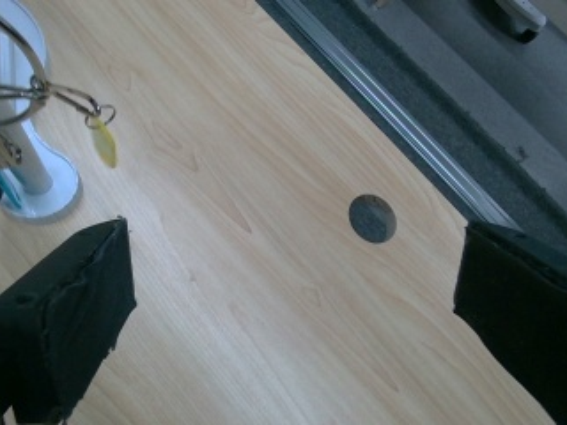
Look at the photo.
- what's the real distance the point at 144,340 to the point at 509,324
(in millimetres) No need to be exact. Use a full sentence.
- The vector from the point at 144,340 to the point at 509,324 has a length of 250 millimetres.
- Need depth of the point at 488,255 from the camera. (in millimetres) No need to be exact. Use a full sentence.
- The estimated depth of the point at 488,255 from the camera is 85 millimetres.
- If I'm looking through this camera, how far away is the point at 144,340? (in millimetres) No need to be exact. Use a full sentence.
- From the lens, the point at 144,340 is about 271 millimetres away.
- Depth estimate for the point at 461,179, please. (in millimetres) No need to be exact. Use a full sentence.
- The point at 461,179 sits 1214 millimetres from the camera.
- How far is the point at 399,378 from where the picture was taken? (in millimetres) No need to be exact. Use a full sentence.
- The scene depth at the point at 399,378 is 320 millimetres.
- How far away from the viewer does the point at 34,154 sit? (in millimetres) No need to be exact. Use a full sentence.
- Relative to the camera, the point at 34,154 sits at a depth of 239 millimetres.
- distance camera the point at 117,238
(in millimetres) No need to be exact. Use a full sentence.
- The distance from the camera to the point at 117,238 is 84 millimetres.
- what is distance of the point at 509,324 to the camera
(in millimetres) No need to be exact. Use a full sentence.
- The estimated depth of the point at 509,324 from the camera is 80 millimetres.
